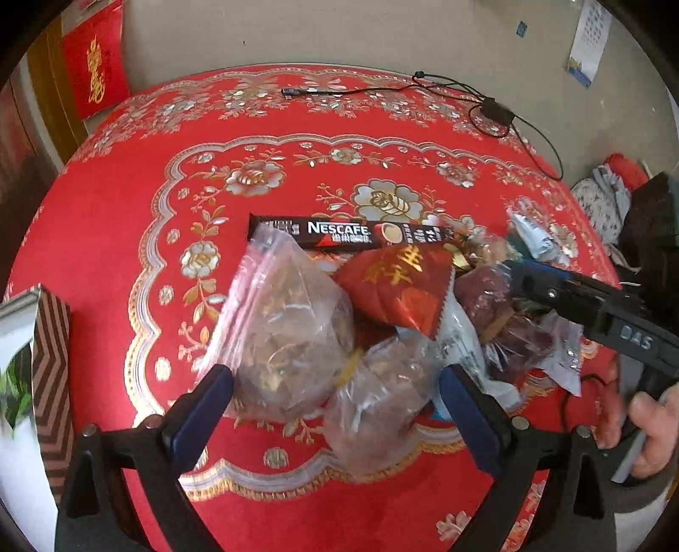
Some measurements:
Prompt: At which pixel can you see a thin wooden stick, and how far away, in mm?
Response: I don't see any thin wooden stick in this image.

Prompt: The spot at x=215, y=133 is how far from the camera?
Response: 210 millimetres.

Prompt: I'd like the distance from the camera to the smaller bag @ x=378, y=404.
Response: 97 millimetres.

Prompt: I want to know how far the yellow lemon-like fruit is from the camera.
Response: I'd need a view that shows the yellow lemon-like fruit, and this one doesn't.

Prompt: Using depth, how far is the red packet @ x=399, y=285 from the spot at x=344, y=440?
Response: 70 millimetres.

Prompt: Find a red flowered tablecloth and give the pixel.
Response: x=127, y=221

